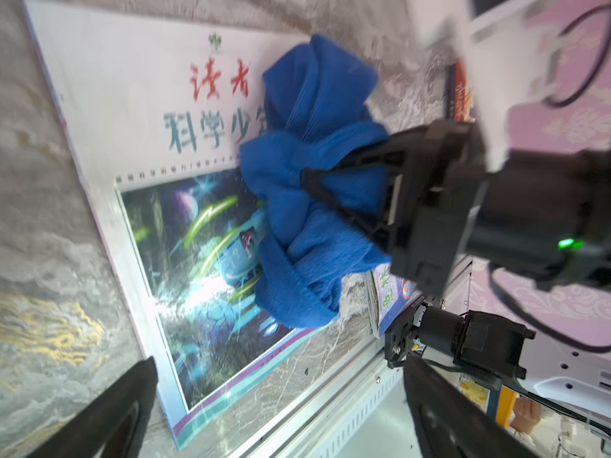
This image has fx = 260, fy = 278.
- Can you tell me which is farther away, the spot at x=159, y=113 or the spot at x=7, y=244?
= spot at x=159, y=113
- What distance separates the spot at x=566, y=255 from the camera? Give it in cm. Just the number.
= 12.8
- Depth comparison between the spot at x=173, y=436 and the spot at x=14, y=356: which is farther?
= spot at x=173, y=436
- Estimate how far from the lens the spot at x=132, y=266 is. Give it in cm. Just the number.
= 15.0
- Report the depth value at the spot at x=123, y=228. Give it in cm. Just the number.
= 14.4
